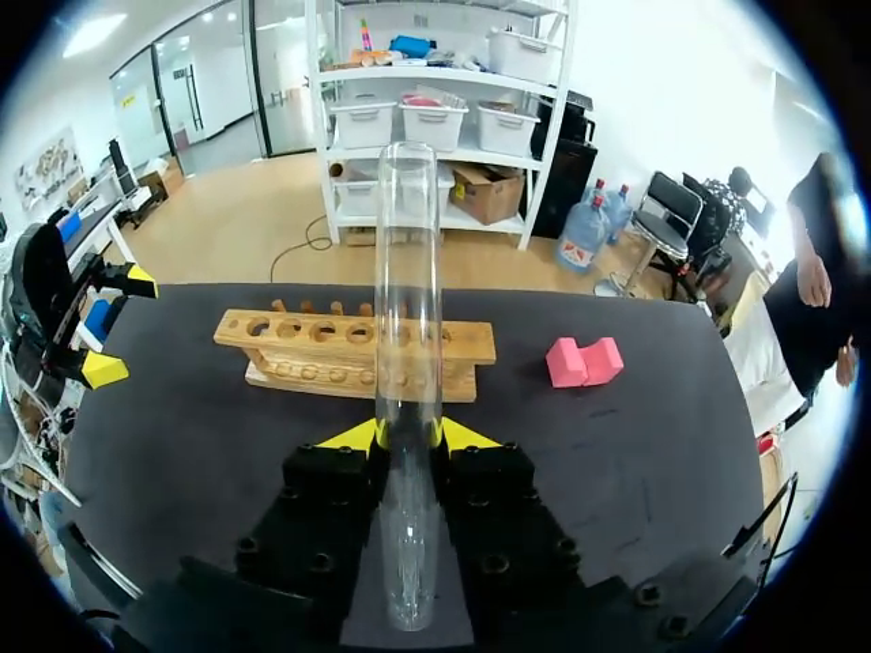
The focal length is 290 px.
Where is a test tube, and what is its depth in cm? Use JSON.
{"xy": [406, 237], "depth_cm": 10.2}
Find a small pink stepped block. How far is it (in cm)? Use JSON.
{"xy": [591, 366], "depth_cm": 28.0}
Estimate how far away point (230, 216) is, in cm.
190.8
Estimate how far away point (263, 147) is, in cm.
260.9
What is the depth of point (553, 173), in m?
1.398
